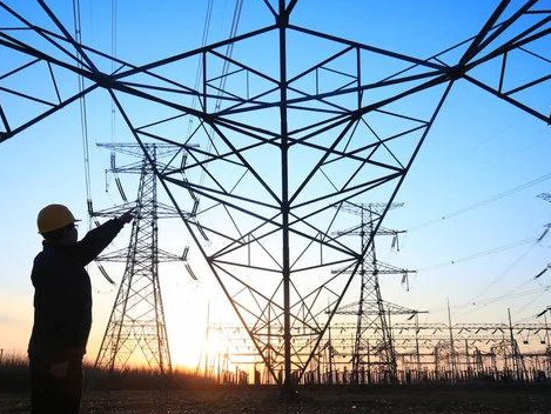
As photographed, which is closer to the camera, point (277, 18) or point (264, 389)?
point (277, 18)

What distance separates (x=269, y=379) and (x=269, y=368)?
87.0ft

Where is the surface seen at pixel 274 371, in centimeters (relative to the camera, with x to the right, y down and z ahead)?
(-3, 370, 1335)

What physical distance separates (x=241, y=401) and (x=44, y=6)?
10157 mm

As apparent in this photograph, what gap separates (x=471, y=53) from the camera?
28.1ft

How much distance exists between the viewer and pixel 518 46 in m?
7.41

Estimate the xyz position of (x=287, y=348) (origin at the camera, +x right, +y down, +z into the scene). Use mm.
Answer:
(253, 3035, 12673)

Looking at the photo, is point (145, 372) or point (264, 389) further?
point (145, 372)

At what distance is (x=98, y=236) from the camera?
3951mm

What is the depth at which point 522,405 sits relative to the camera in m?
12.7

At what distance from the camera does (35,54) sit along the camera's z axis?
25.8 ft

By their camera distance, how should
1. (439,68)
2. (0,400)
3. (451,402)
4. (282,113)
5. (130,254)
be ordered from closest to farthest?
(439,68) → (282,113) → (451,402) → (0,400) → (130,254)

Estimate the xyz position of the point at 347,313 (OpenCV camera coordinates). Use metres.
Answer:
(4.38, 6.50, 36.10)

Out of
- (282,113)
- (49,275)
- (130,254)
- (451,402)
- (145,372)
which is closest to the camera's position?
(49,275)

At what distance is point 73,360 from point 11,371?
29.5 m

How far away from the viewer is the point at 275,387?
1265 inches

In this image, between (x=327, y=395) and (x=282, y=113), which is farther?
(x=327, y=395)

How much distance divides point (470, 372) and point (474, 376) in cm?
97

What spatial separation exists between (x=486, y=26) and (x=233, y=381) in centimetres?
4092

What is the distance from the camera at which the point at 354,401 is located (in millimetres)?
13940

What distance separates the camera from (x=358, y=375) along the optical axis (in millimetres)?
35544

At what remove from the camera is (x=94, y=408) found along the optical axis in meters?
11.9

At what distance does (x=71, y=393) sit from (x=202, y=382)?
116 feet
